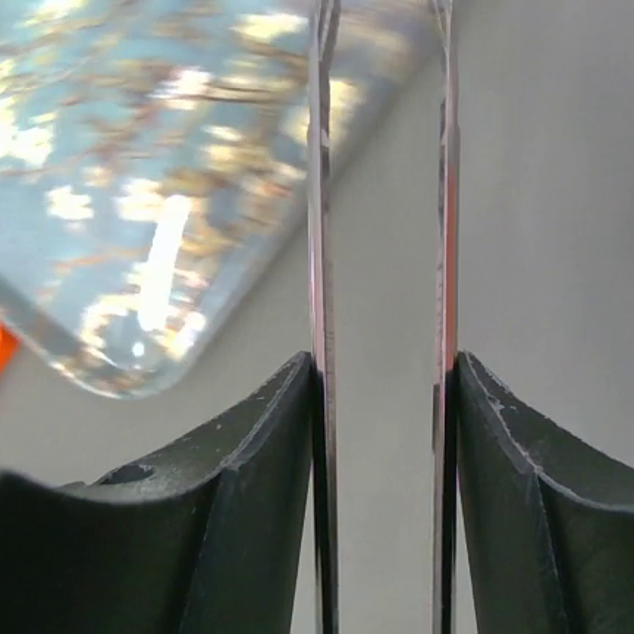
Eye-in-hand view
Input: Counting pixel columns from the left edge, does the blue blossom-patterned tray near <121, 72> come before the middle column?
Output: yes
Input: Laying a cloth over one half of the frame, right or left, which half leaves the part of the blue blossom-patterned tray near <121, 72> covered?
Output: left
